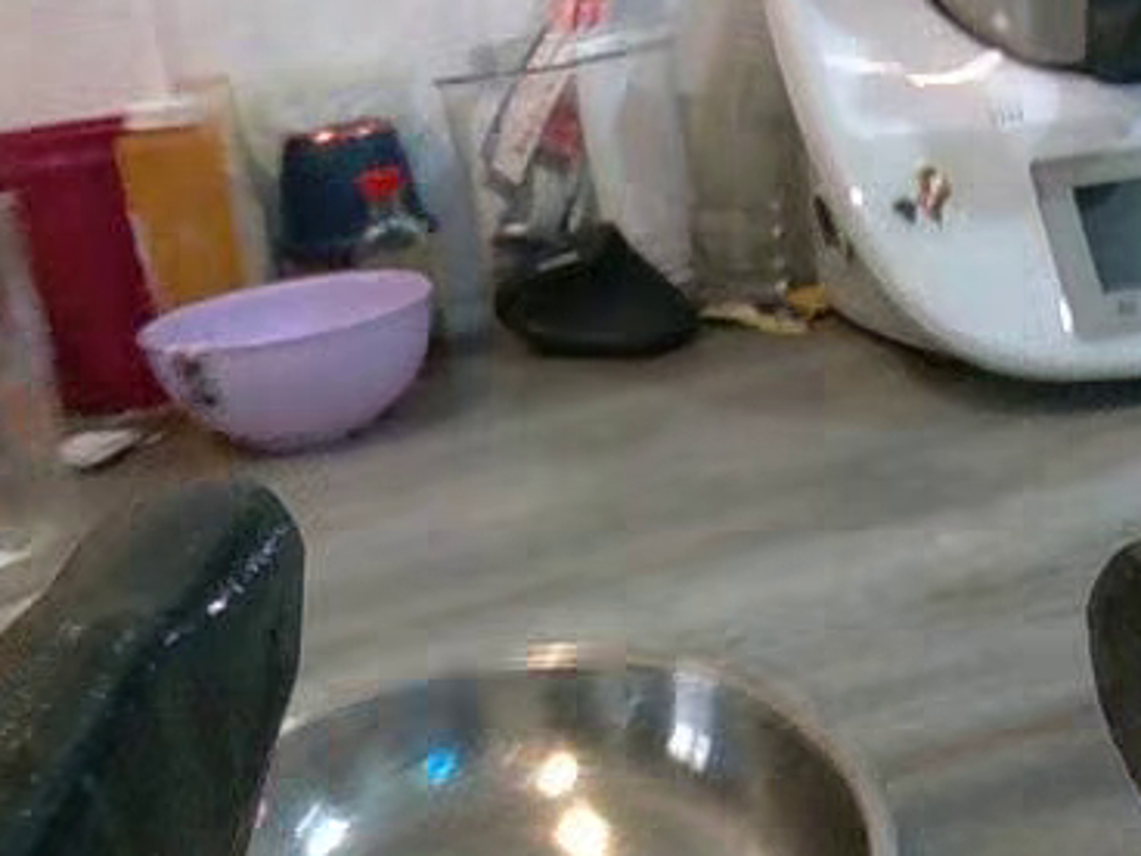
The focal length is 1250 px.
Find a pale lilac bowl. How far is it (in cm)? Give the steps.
Location: (293, 364)
Opposite edges: (171, 393), (430, 333)
Apparent span = √((430 - 171)² + (393 - 333)²) = 266 px
Physical span ≈ 12.5 cm
Depth = focal length × physical span / apparent span = 1250 × 12.5 / 266 = 58.7 cm
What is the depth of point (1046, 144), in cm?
54.2
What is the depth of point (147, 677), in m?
0.070
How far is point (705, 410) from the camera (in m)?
0.588
